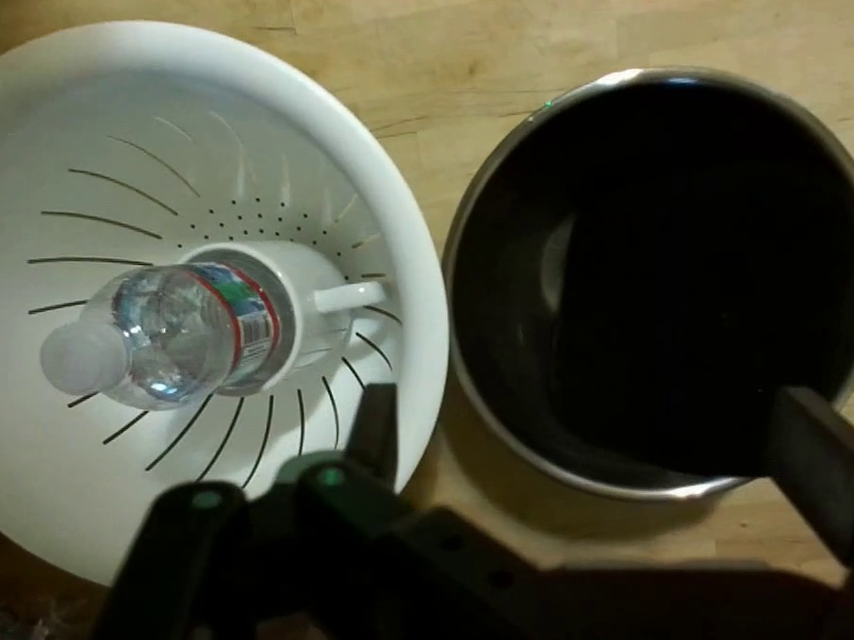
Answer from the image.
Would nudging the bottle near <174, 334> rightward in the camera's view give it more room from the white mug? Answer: no
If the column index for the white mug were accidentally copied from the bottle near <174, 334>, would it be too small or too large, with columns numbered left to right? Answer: too small
